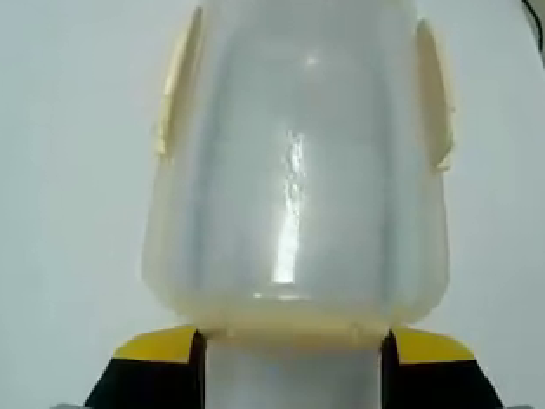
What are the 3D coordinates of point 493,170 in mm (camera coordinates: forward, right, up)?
(203, 140, 18)

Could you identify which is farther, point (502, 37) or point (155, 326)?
point (502, 37)

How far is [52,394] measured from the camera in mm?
177

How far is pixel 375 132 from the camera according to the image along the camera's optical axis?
19.5 cm

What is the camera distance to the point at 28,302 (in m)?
0.193

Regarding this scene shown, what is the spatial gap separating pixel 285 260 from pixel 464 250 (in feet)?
0.339

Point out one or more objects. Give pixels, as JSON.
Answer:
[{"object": "clear plastic food container", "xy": [295, 142]}]

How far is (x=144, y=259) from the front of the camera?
0.194 m

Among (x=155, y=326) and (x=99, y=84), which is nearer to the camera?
(x=155, y=326)

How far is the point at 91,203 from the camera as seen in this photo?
0.210 m

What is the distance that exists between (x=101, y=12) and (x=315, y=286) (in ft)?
0.891

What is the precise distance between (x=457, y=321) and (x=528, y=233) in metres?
0.074

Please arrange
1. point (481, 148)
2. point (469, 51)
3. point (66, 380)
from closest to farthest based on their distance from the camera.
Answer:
point (66, 380), point (481, 148), point (469, 51)

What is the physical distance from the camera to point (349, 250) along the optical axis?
0.585 feet

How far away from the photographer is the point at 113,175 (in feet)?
0.703

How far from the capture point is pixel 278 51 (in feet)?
0.685

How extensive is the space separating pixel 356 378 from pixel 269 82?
0.565ft

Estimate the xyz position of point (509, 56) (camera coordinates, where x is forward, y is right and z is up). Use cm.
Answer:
(22.8, 18.5, 11.2)
